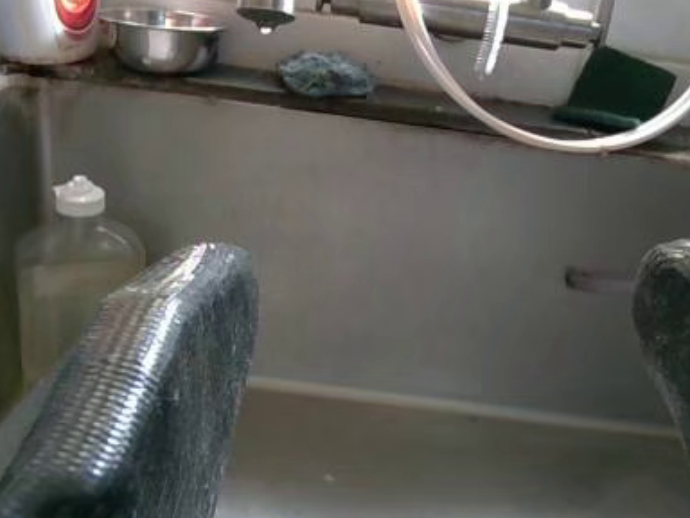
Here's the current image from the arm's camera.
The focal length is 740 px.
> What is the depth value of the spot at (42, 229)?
48.4 cm
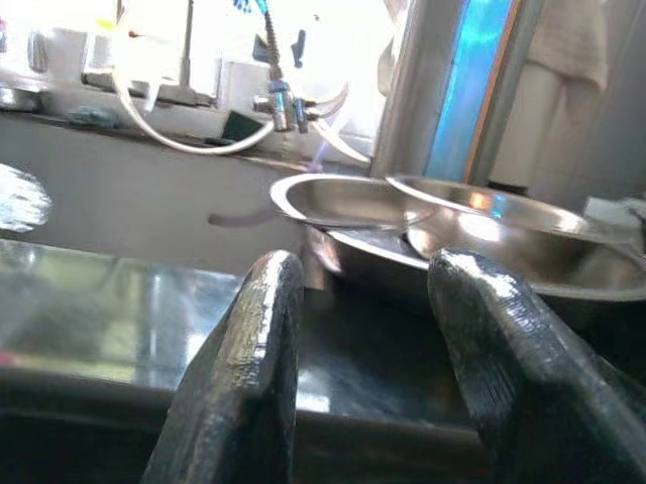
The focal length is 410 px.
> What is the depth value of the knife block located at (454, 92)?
34.9 cm
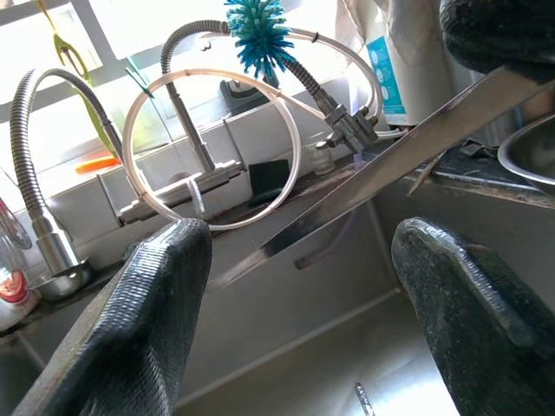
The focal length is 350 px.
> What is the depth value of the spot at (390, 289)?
57.0 cm
